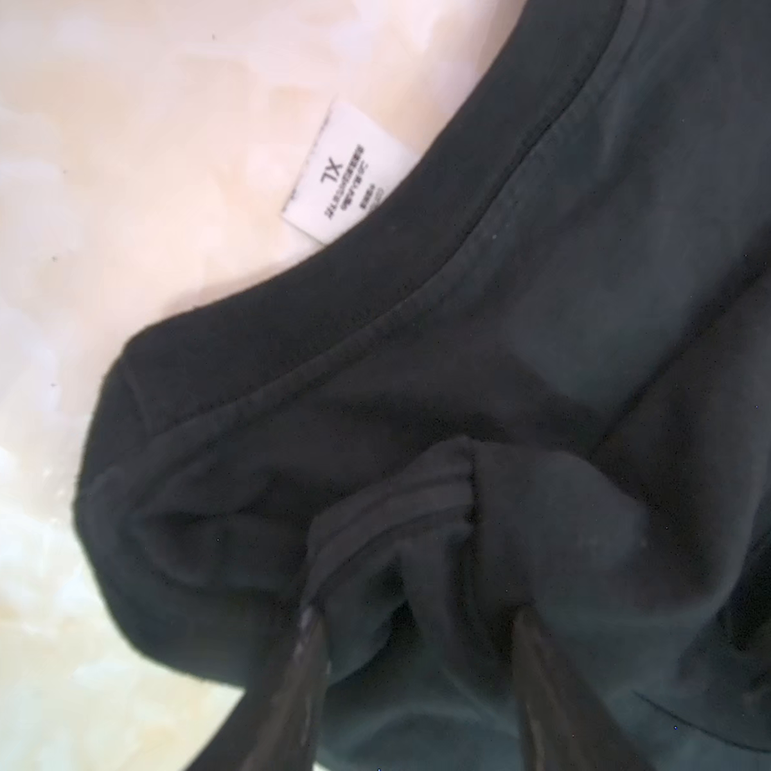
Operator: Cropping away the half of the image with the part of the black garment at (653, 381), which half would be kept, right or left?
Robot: left
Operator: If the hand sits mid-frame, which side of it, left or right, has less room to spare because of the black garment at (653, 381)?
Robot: right
